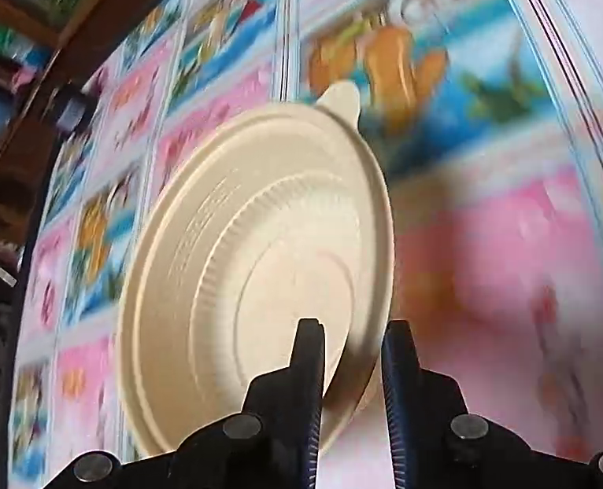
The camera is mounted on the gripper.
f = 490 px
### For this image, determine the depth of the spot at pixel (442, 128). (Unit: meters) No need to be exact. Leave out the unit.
0.18

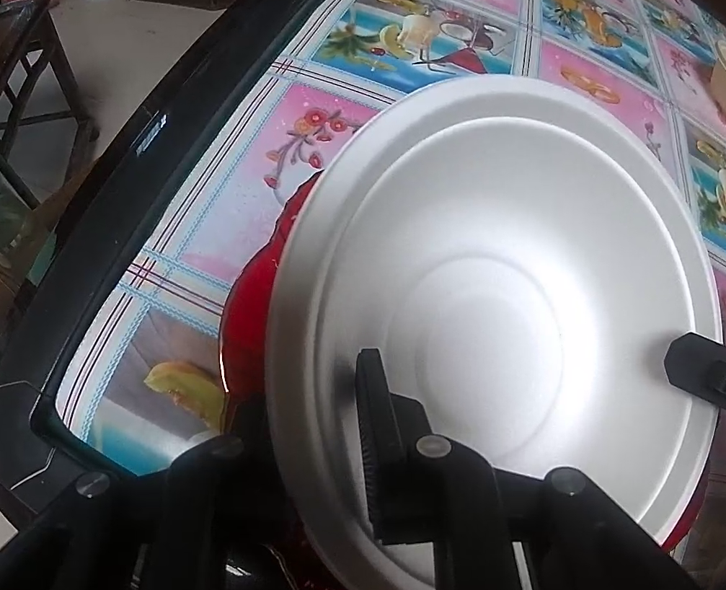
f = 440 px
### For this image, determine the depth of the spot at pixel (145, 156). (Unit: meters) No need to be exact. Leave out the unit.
0.20

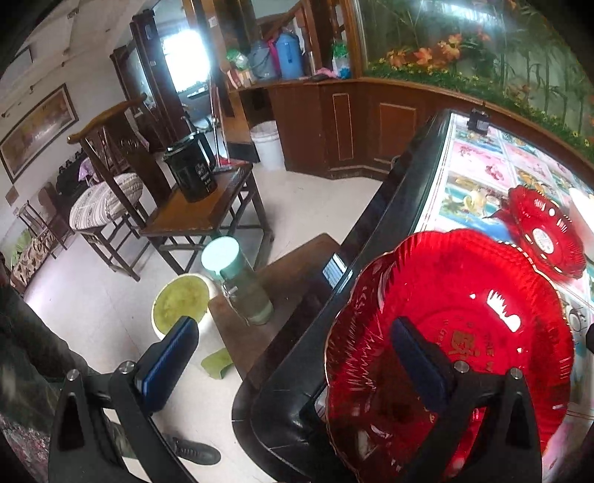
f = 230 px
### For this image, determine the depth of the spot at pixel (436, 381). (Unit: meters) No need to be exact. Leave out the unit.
0.06

